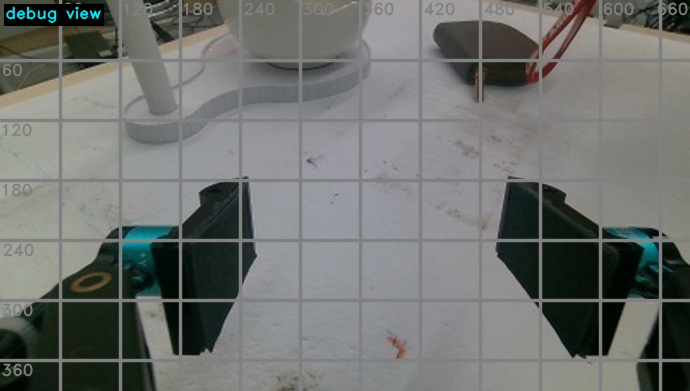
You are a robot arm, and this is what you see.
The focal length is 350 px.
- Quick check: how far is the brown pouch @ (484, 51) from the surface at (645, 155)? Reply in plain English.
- Around 160 mm, point to point.
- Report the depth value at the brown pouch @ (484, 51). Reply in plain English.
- 337 mm.
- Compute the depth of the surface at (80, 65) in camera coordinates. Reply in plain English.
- 1740 mm.
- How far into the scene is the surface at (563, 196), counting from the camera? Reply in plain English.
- The surface at (563, 196) sits about 91 mm away.
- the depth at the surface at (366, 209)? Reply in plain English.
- That's 215 mm.
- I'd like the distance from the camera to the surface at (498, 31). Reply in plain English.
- Around 379 mm.
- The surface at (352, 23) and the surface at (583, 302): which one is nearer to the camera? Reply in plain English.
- The surface at (583, 302), I think.
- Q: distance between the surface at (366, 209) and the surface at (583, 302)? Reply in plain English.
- About 148 mm.
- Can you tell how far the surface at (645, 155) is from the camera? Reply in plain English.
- Looks like 267 mm.
